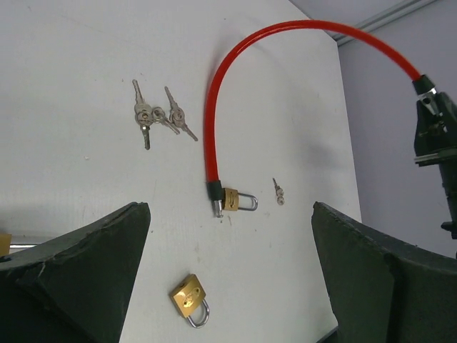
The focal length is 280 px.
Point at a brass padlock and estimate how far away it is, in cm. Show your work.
Position in the image: (188, 296)
Endpoints: (178, 310), (205, 295)
Size in pixels = sqrt((205 - 178)^2 + (310 - 295)^2) = 31 px
Real size ≈ 3.5 cm
Depth = focal length * real size / size in pixels = 280 * 3.5 / 31 = 31.6 cm
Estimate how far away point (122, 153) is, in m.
0.29
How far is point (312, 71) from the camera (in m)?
0.65
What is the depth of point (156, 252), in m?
0.30
